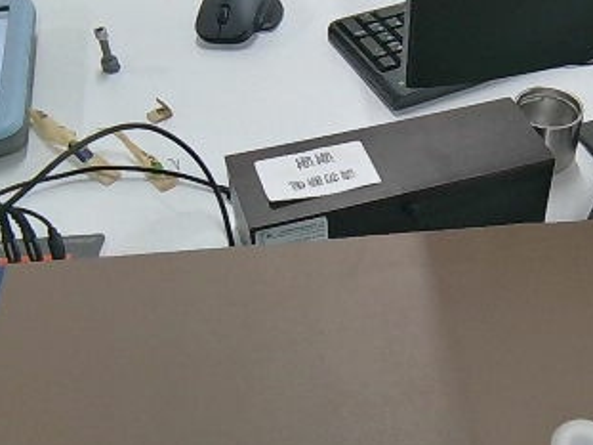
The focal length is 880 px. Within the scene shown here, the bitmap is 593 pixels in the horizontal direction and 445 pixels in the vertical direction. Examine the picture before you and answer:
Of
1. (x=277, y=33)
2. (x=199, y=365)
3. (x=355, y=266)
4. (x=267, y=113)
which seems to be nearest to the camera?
(x=199, y=365)

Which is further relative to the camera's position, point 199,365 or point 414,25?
point 414,25

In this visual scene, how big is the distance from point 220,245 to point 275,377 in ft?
0.765

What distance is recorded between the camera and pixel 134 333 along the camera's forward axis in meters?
0.490

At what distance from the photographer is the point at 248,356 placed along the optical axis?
0.471 metres

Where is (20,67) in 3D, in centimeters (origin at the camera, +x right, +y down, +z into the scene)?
(-23.4, -13.2, 80.8)

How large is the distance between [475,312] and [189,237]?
276 mm

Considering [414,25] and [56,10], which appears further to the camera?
[56,10]

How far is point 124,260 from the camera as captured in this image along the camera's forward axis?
530 mm

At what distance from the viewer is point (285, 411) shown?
444mm

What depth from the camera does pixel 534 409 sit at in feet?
1.415

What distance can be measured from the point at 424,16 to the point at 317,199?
146 millimetres

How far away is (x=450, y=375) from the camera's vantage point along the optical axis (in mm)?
451

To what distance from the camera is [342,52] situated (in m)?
0.852

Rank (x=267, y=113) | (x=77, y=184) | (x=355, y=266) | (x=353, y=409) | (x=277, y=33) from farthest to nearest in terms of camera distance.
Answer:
(x=277, y=33), (x=267, y=113), (x=77, y=184), (x=355, y=266), (x=353, y=409)

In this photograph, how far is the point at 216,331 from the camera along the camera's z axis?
0.486m

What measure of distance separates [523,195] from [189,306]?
27.2 cm

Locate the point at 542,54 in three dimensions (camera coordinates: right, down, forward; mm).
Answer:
(164, -113, 580)

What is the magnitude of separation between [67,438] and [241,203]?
21.8cm

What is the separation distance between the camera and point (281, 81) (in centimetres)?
82.8

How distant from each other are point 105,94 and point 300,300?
40.3 centimetres

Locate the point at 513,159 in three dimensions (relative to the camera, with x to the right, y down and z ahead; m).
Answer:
(0.156, -0.046, 0.626)

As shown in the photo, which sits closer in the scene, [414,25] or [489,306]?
[489,306]
